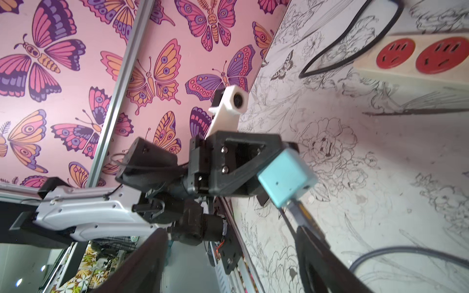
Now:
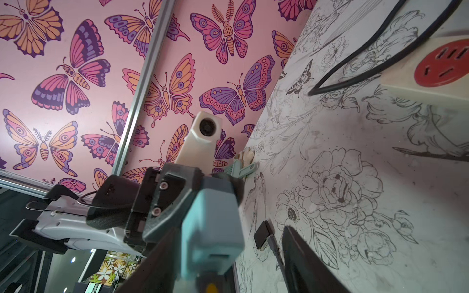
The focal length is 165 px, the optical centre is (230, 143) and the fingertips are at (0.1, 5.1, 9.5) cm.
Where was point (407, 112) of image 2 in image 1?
[370, 88]
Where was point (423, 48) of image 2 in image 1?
[381, 43]
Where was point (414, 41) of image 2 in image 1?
[375, 38]
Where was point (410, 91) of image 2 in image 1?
[374, 72]
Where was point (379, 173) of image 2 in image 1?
[354, 131]
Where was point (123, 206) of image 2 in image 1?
[163, 168]
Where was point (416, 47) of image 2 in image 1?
[376, 42]
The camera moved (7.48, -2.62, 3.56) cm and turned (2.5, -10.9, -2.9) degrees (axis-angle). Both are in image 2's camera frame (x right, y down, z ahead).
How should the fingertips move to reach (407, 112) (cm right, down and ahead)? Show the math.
Same point in image 1: (370, 88)
Lens distortion: small
With the camera's turn undone = (370, 88) rotated by (-2.5, 10.9, 2.9) degrees = (436, 94)
Shift in x = 436 − 407 = 29 px
Pixels from centre = 436 − 230 = 206 px
Depth = (focal length × move right − pixels from centre × move ahead) / shift = (165 × 7.48 − 206 × 3.56) / 29 = (1234.2 − 733.36) / 29 = 500.84 / 29 = 17.3 cm
Right of the camera ≈ 18.6 cm
Down from the camera ≈ -3.0 cm
From the fingertips = (right, down, depth) − fingertips = (18.6, -3.0, 17.3) − (0.1, 5.1, 9.5) = (18.5, -8.1, 7.8) cm
Is that point where the fingertips would close? no
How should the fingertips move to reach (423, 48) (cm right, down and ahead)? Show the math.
Same point in image 1: (381, 43)
Lens distortion: small
With the camera's turn undone = (381, 43) rotated by (-2.5, 10.9, 2.9) degrees = (452, 41)
Shift in x = 452 − 423 = 29 px
Pixels from centre = 452 − 230 = 222 px
Depth = (focal length × move right − pixels from centre × move ahead) / shift = (165 × 7.48 − 222 × 3.56) / 29 = (1234.2 − 790.32) / 29 = 443.88 / 29 = 15.3 cm
Right of the camera ≈ 18.0 cm
Down from the camera ≈ -8.3 cm
From the fingertips = (right, down, depth) − fingertips = (18.0, -8.3, 15.3) − (0.1, 5.1, 9.5) = (17.9, -13.4, 5.8) cm
Is that point where the fingertips would close? no
